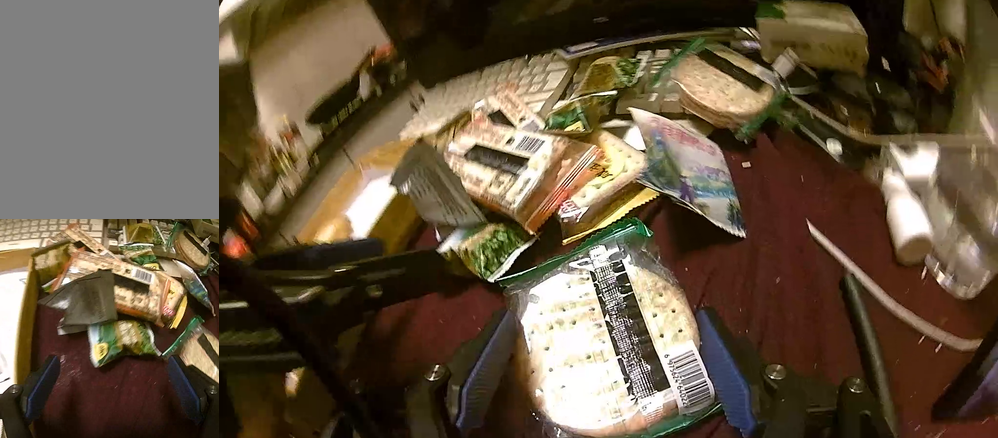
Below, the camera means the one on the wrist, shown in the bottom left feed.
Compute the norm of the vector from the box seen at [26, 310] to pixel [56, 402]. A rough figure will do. About 10 centimetres
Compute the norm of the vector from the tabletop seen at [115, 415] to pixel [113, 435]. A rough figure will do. About 2 centimetres
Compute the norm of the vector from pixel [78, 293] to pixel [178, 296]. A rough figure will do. About 13 centimetres
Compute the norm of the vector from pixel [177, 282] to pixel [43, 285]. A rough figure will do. About 17 centimetres
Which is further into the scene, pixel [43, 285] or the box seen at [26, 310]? Pixel [43, 285]
